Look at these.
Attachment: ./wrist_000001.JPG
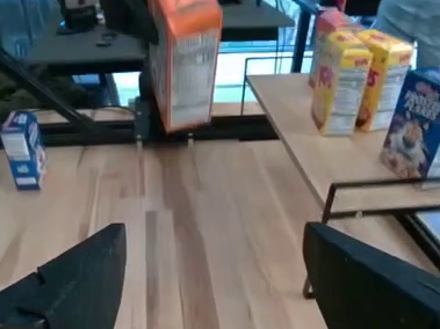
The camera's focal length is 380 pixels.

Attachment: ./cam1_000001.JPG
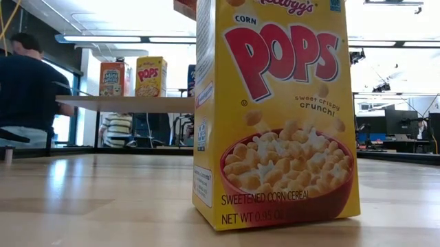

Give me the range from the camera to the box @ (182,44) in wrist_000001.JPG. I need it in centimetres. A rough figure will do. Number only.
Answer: 29
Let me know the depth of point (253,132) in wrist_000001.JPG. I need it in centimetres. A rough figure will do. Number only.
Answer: 83
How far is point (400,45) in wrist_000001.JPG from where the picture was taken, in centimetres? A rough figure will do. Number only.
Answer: 51
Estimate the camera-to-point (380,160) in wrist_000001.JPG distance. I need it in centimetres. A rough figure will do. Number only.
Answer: 51
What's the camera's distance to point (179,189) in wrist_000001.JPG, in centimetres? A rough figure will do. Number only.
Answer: 67
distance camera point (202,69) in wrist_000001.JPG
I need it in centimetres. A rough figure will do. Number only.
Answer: 31
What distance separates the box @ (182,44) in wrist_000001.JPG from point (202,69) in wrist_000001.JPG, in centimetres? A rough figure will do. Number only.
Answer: 3
